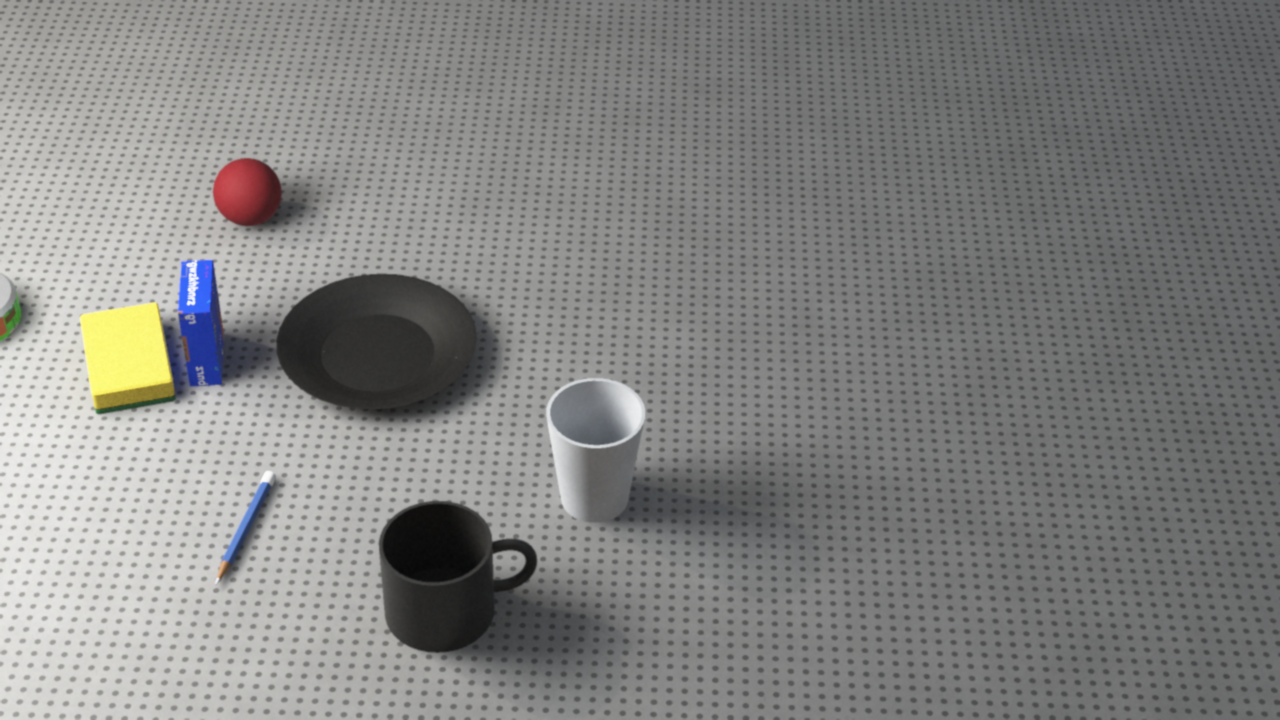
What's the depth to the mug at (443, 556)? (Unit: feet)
5.9 ft
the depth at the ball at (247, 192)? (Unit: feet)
6.9 ft
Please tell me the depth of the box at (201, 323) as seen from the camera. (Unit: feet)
6.3 ft
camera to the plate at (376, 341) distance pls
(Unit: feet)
6.6 ft
